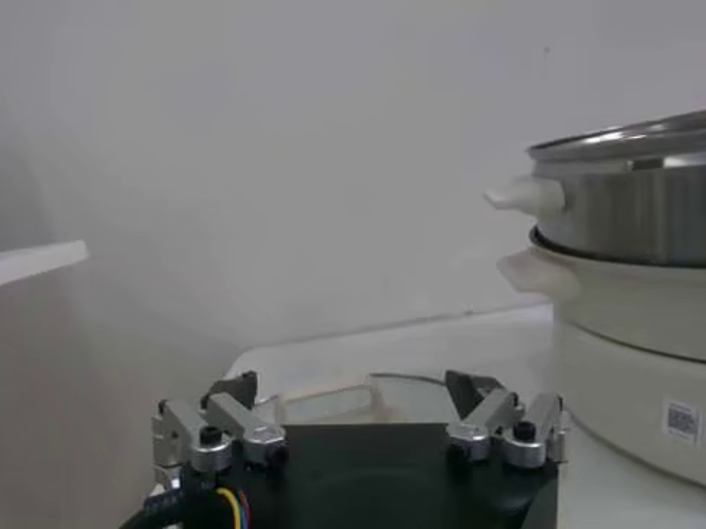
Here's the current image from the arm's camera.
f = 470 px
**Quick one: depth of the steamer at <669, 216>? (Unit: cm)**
I'd say 26.8cm.

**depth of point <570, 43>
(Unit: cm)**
It's roughly 58.7cm from the lens.

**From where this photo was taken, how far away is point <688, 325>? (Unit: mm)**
That's 280mm.

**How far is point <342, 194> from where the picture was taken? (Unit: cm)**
Maybe 63.3cm.

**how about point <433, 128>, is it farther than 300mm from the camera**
Yes.

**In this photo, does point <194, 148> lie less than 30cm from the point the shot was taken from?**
No.

